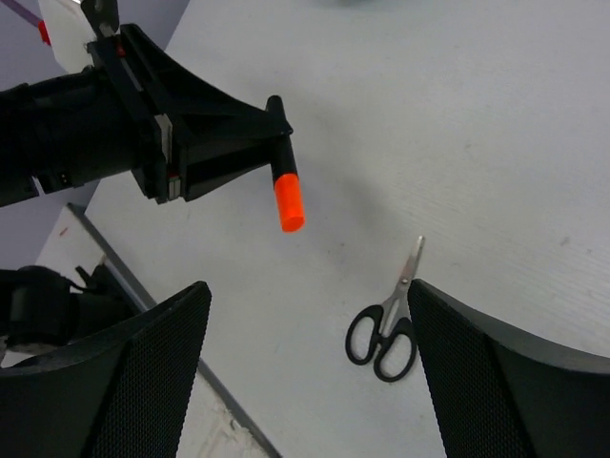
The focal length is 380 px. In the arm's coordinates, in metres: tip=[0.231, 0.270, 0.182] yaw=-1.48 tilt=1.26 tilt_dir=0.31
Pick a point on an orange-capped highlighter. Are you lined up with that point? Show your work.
Orange-capped highlighter: at (287, 186)
Where the gripper would land, going straight down: (438, 315)
Error right in the image ≈ -0.058 m
Error up in the image ≈ 0.079 m
Image right, in the arm's axes = (cos(yaw), sin(yaw)) = (cos(-1.48), sin(-1.48)) = (0.091, -0.996)
Image up, in the arm's axes = (-sin(yaw), cos(yaw)) = (0.996, 0.091)
Move = error right * image right + error up * image up = -0.058 * (0.091, -0.996) + 0.079 * (0.996, 0.091) = (0.073, 0.065) m
New position = tip + move = (0.231, 0.270) + (0.073, 0.065) = (0.304, 0.335) m
Distance to move = sqrt(0.073^2 + 0.065^2) = 0.098 m
Lined up (within 0.02 m)? 0.098 >= 0.02, so no
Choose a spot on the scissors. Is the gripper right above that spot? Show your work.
Scissors: at (401, 324)
Where the gripper would land, going straight down: (438, 315)
Error right in the image ≈ -0.028 m
Error up in the image ≈ -0.006 m
Image right, in the arm's axes = (cos(yaw), sin(yaw)) = (cos(-1.48), sin(-1.48)) = (0.091, -0.996)
Image up, in the arm's axes = (-sin(yaw), cos(yaw)) = (0.996, 0.091)
Move = error right * image right + error up * image up = -0.028 * (0.091, -0.996) + (-0.006) * (0.996, 0.091) = (-0.009, 0.027) m
New position = tip + move = (0.231, 0.270) + (-0.009, 0.027) = (0.222, 0.297) m
Distance to move = sqrt((-0.009)^2 + 0.027^2) = 0.028 m
Lined up (within 0.02 m)? 0.028 >= 0.02, so no
